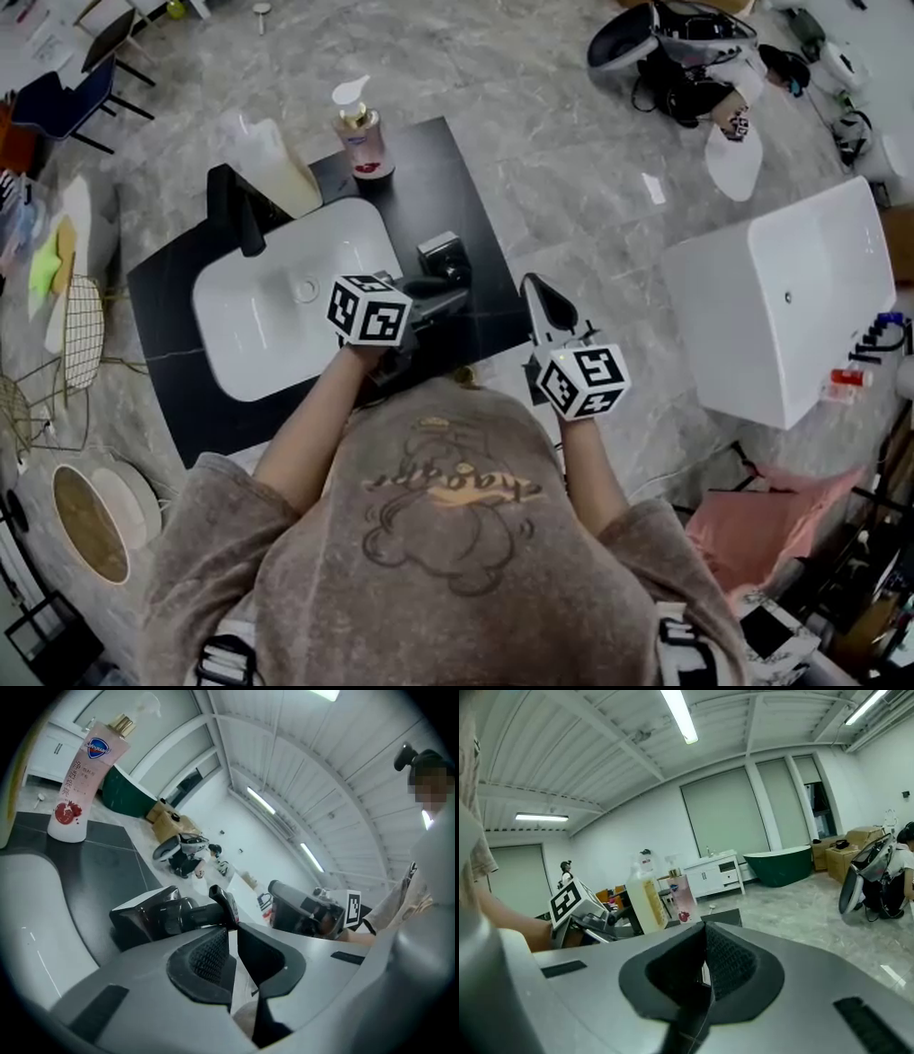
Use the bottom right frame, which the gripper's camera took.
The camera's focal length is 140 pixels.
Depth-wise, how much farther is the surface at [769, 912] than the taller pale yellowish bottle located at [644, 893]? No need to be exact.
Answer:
3 feet.
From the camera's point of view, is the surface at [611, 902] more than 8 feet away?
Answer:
Yep.
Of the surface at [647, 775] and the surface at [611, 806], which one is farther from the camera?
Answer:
The surface at [611, 806].
